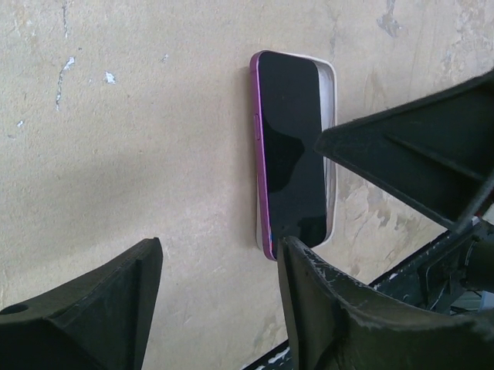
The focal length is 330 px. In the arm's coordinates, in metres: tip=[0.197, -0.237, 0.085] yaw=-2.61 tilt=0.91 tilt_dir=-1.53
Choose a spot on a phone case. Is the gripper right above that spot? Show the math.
Phone case: pixel (325, 68)
Going straight down, the gripper lands at: (162, 220)
Error right in the image ≈ 0.134 m
Error up in the image ≈ 0.116 m
Image right, in the arm's axes = (cos(yaw), sin(yaw)) = (cos(-2.61), sin(-2.61)) = (-0.862, -0.507)
Image up, in the arm's axes = (-sin(yaw), cos(yaw)) = (0.507, -0.862)
Move = error right * image right + error up * image up = 0.134 * (-0.862, -0.507) + 0.116 * (0.507, -0.862) = (-0.057, -0.168) m
Goal = tip + move = (0.197, -0.237) + (-0.057, -0.168) = (0.140, -0.405) m
Distance to move = sqrt((-0.057)^2 + (-0.168)^2) = 0.177 m
Lined up (within 0.02 m)? 0.177 >= 0.02, so no
